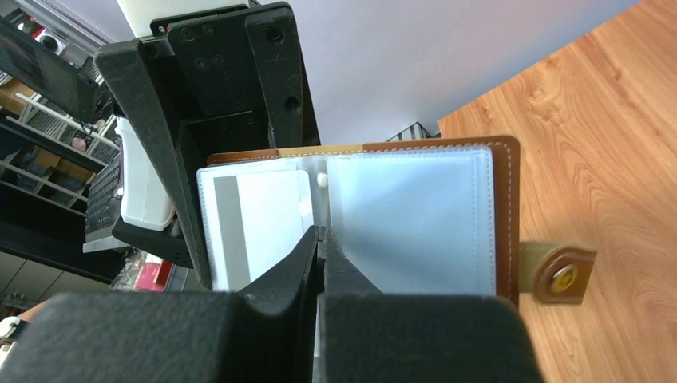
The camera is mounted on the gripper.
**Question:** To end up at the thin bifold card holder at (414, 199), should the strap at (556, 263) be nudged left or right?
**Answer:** Left

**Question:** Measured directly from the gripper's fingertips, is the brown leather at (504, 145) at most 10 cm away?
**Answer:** Yes

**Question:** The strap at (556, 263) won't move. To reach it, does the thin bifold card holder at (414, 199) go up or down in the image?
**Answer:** Down

